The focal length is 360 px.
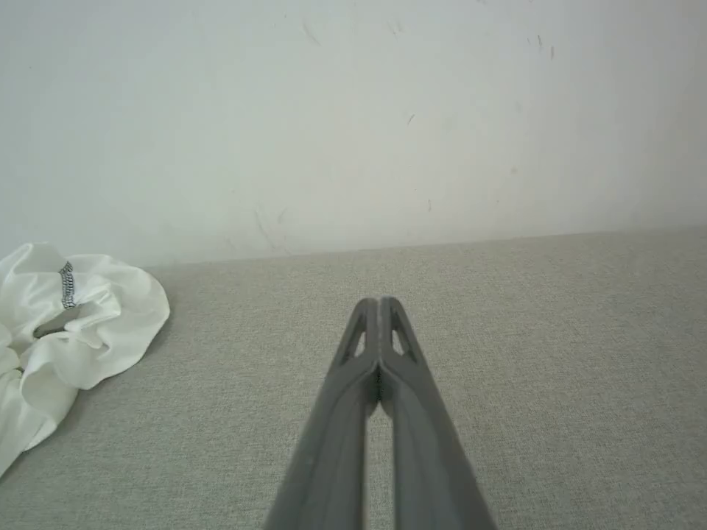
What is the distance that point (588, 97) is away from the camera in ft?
1.482

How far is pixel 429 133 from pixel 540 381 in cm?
36.2

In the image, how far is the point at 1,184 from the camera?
1.816ft

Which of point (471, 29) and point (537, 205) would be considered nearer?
point (471, 29)

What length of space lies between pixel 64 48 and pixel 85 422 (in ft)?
1.456

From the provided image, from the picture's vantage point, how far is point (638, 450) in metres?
0.198

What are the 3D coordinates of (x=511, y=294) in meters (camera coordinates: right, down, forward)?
(0.147, 0.029, 0.330)

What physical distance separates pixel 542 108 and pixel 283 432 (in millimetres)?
492

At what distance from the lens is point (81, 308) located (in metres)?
0.315

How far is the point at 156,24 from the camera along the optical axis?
1.419 feet

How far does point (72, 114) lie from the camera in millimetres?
495

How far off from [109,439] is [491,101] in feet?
1.715

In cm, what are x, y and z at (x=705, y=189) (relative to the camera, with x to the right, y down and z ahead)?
(57.1, -12.3, 52.0)

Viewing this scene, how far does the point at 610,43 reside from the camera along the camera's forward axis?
16.27 inches

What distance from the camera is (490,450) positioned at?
0.211m

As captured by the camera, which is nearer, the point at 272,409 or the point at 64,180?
the point at 272,409

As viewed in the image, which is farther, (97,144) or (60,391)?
(97,144)
